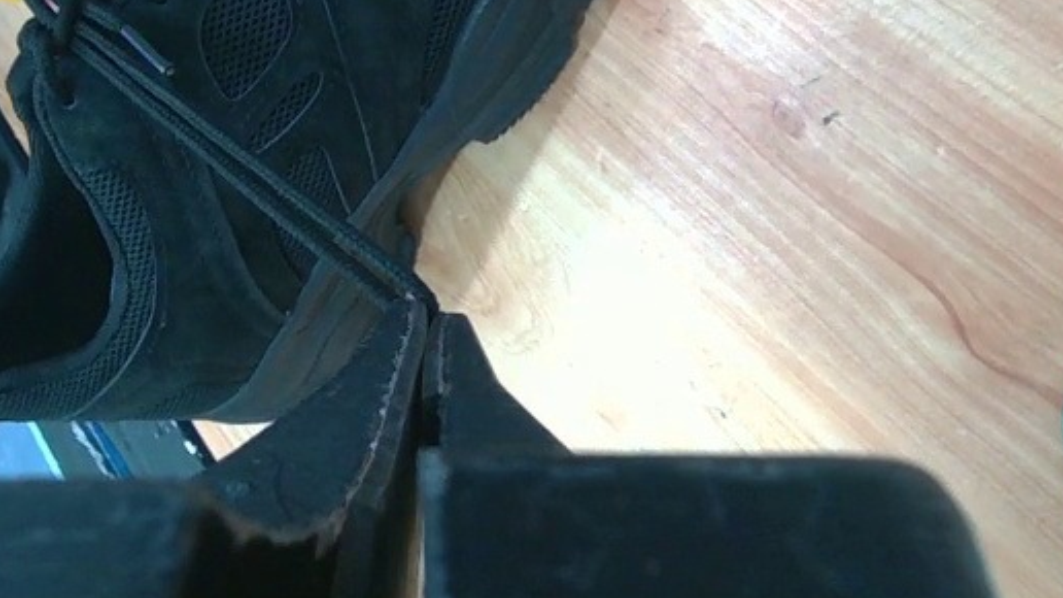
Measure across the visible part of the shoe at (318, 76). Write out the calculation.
Real span ≈ 12.1 cm
Opposite edges: (26, 27), (524, 111)
Span in the image = √((524 - 26)² + (111 - 27)²) = 505 px
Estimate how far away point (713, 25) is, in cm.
20.2
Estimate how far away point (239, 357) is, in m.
0.243
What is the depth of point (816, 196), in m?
0.191
